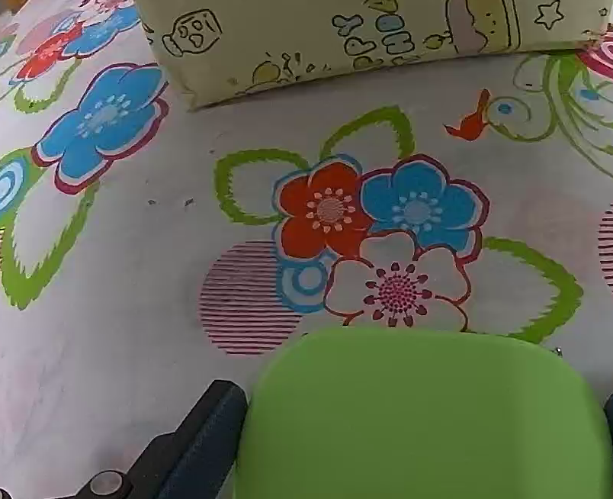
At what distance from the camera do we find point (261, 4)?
157 mm

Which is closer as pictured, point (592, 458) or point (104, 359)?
point (592, 458)

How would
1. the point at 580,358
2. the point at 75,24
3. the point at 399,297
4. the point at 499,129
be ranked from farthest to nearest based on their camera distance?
the point at 75,24 > the point at 499,129 > the point at 399,297 > the point at 580,358

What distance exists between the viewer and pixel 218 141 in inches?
7.29

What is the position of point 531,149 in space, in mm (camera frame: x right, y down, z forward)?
(80, -37, 152)

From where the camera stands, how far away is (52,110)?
239mm

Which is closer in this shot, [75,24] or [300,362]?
[300,362]

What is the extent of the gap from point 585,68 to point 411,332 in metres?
0.156

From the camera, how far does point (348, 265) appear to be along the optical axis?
14.1 cm

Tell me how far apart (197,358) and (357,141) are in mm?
94

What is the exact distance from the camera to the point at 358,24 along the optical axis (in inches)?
6.57

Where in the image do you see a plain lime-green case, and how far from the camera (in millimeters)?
[425,472], 94 millimeters

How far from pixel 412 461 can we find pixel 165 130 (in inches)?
6.56

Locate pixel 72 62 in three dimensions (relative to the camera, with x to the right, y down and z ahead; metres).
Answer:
(-0.166, -0.122, 0.272)

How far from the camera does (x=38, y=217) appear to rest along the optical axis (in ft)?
0.613

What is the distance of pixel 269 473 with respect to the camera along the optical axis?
102 mm

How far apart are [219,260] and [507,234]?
0.301 ft

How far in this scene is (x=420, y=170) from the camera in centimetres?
15.6
